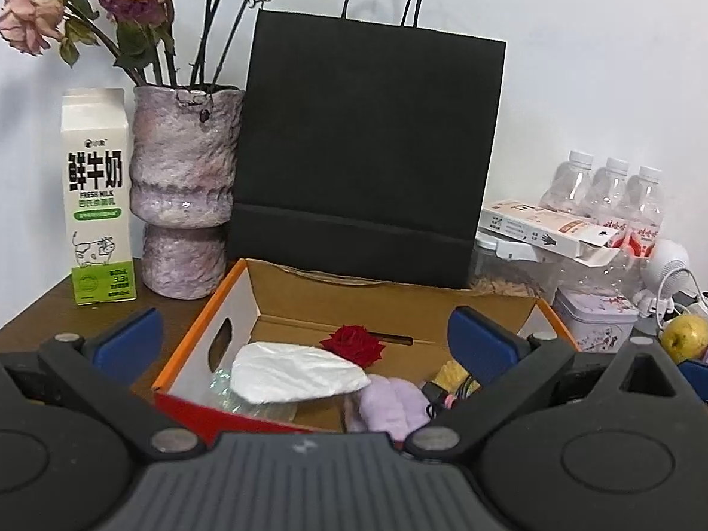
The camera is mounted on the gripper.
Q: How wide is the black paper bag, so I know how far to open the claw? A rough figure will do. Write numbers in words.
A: ten inches
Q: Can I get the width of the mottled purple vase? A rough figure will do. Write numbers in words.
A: four inches
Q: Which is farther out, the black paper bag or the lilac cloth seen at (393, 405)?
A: the black paper bag
